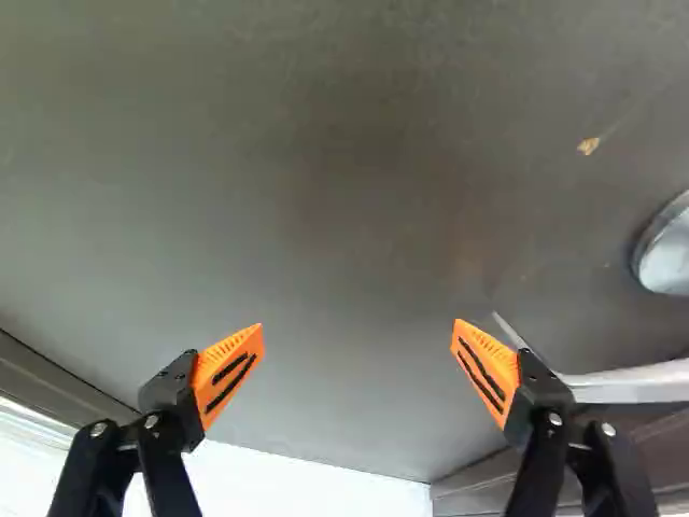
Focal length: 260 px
Q: Tell me the distance from the viewpoint to pixel (200, 405).
(A) 22.8 cm (B) 11.9 cm (C) 83.8 cm (D) 43.7 cm
A: B
Q: What's the camera depth reading for pixel (609, 475)?
(A) 3.9 cm (B) 8.3 cm (C) 17.6 cm (D) 37.1 cm
A: B
Q: Nearer to camera: pixel (615, 357), or pixel (538, 16)?
(A) pixel (538, 16) (B) pixel (615, 357)
A: A
Q: Pixel (466, 467) is how far from the camera?
(A) 53.1 cm (B) 91.2 cm (C) 156.8 cm
A: A
Q: Can you tell how far pixel (627, 24) is from the camera?
(A) 4.4 cm (B) 25.8 cm (C) 14.2 cm (D) 7.9 cm
A: D
